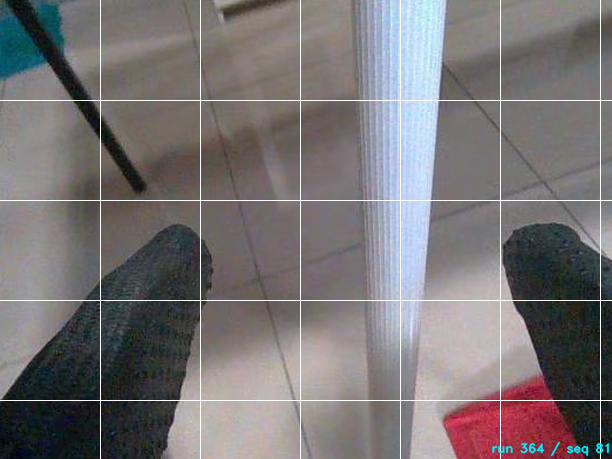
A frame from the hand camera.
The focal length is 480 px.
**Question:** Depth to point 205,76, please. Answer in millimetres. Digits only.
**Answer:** 1136

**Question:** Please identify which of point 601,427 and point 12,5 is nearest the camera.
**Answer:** point 601,427

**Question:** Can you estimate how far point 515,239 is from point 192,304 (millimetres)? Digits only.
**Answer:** 67

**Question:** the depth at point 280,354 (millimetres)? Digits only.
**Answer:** 752

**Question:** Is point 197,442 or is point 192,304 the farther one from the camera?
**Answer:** point 197,442

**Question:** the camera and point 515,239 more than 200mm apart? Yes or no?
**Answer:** no

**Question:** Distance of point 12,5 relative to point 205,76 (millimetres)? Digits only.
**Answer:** 520

